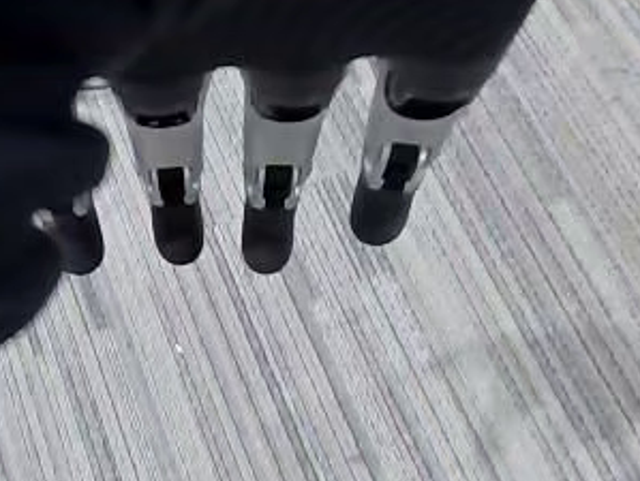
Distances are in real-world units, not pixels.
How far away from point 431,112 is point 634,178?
1.956 ft

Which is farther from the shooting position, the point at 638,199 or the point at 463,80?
the point at 638,199

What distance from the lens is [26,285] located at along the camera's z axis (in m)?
0.062

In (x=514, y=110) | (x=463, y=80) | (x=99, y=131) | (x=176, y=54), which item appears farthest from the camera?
(x=514, y=110)

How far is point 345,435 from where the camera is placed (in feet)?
1.927

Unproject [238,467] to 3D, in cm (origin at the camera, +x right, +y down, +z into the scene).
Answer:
(-6.8, 19.7, 56.7)

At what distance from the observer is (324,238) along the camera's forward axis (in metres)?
0.640

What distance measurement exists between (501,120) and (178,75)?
0.617 m

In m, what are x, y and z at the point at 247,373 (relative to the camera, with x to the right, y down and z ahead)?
(-0.063, 0.118, 0.593)

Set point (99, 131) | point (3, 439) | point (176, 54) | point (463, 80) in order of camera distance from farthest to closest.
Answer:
point (3, 439)
point (463, 80)
point (176, 54)
point (99, 131)

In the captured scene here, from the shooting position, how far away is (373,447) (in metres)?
0.586

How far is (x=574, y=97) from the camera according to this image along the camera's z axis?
0.711 meters

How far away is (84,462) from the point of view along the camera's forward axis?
56.1cm

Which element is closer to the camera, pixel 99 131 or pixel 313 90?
pixel 99 131

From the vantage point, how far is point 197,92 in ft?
0.447

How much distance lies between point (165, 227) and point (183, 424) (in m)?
0.426

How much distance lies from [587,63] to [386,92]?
0.639 metres

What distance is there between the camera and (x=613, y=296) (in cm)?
64.5

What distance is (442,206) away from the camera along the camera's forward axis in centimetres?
66.7

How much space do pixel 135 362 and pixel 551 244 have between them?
0.385 meters

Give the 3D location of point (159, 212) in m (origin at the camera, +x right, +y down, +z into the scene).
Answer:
(-0.044, -0.008, 0.183)

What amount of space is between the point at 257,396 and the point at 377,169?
452 millimetres

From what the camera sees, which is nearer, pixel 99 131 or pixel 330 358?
pixel 99 131
